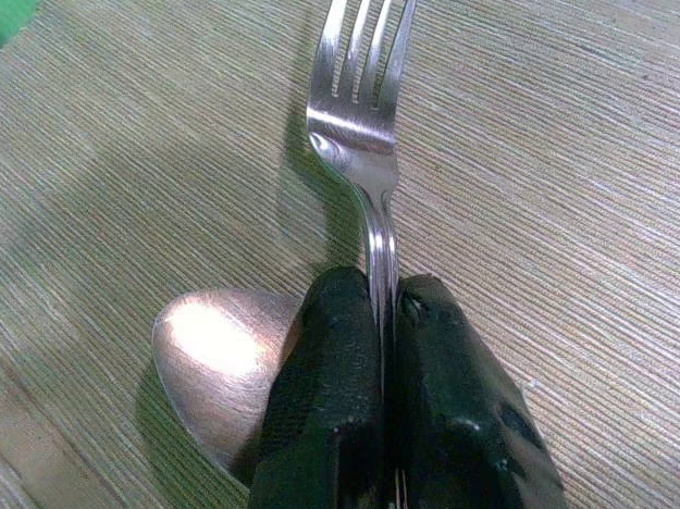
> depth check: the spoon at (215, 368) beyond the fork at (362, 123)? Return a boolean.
False
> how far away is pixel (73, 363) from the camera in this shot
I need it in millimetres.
Approximately 121 millimetres
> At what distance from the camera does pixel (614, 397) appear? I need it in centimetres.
Approximately 9.7 centimetres
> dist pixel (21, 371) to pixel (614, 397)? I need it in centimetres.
Approximately 15.3 centimetres
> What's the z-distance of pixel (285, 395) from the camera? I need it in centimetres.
Approximately 6.4 centimetres
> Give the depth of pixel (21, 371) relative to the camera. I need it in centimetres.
Approximately 12.4 centimetres
